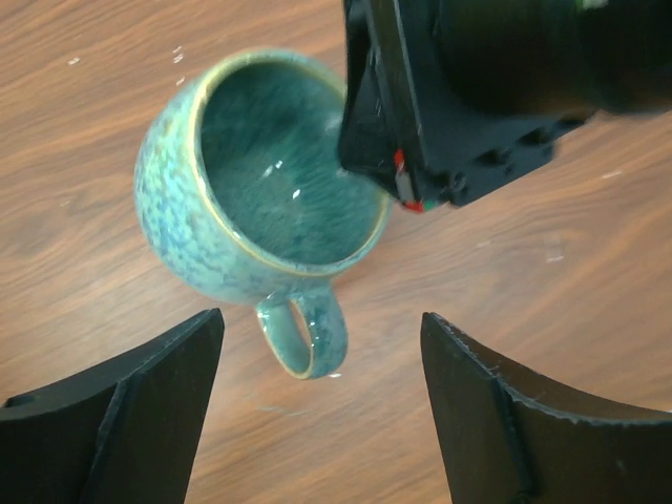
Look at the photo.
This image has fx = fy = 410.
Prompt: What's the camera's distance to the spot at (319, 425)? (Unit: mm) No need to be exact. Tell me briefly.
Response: Looks like 333 millimetres.

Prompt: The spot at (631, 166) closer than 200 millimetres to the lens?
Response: No.

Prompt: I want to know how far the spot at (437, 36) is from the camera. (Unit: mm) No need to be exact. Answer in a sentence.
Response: It's roughly 99 millimetres from the lens.

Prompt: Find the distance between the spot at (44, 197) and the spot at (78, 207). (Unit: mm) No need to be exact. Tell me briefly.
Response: Just about 27 millimetres.

